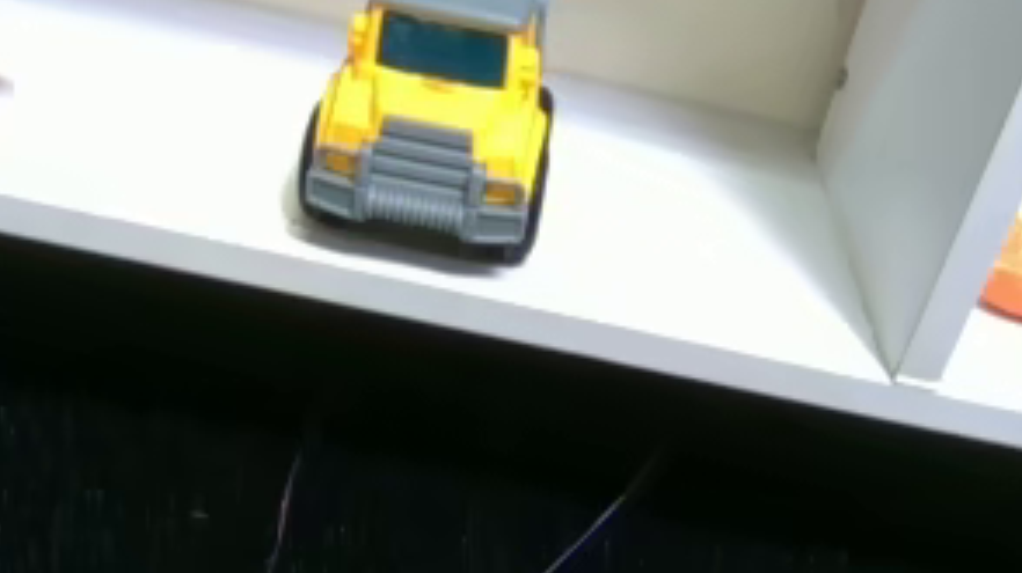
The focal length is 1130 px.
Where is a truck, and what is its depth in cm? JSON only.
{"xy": [436, 130], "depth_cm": 27.3}
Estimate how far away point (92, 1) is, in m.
0.414
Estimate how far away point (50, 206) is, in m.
0.287
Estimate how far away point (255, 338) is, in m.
0.421
